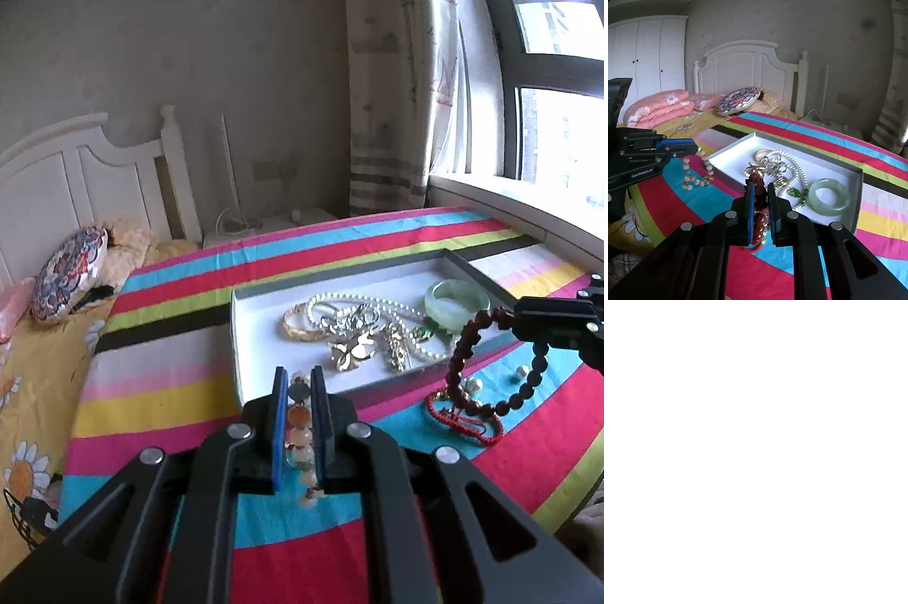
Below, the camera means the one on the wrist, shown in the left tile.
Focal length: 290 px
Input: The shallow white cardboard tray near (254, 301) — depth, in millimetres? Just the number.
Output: 328
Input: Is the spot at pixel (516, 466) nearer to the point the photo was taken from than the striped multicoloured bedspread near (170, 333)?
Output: Yes
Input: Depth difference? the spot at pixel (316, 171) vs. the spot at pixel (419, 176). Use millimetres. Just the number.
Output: 420
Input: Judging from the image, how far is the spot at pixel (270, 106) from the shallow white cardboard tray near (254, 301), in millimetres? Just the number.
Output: 992
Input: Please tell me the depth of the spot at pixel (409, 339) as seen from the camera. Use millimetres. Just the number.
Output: 259
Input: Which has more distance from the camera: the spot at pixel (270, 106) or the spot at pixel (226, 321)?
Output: spot at pixel (270, 106)
